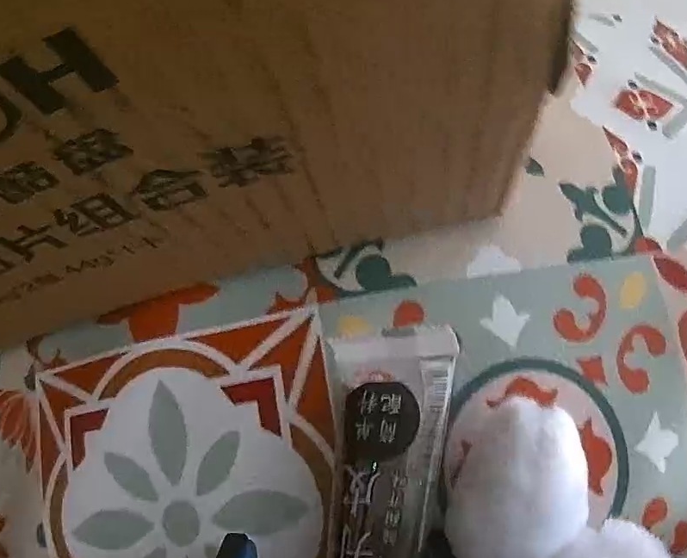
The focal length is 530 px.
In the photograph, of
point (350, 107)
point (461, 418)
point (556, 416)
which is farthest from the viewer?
point (461, 418)

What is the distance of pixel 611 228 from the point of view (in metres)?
0.133

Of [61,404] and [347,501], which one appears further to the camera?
[61,404]

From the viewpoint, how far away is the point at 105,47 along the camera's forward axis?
0.054 metres

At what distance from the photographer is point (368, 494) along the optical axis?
0.366 ft

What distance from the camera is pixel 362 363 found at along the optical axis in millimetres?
129

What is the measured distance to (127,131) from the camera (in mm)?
70

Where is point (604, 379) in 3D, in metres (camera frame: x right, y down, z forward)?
(0.066, 0.022, 0.121)

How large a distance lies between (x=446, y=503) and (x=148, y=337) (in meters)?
0.091

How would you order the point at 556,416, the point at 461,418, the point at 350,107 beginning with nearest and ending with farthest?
the point at 350,107 → the point at 556,416 → the point at 461,418

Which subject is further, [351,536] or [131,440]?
[131,440]

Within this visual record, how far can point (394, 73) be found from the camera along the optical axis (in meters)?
0.072

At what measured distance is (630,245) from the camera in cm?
13.1

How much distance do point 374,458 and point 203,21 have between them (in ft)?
0.309

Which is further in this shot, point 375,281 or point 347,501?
point 375,281

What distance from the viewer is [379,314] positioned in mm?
134

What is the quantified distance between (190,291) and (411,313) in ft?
0.197

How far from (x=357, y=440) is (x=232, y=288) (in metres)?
0.054

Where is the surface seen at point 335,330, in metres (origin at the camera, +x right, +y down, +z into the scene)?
(-0.002, 0.013, 0.134)

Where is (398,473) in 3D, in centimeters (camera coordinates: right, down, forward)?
(1.2, 4.3, 11.1)

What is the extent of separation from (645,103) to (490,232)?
7.4 centimetres

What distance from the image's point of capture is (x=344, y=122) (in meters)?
0.082

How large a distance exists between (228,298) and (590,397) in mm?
97
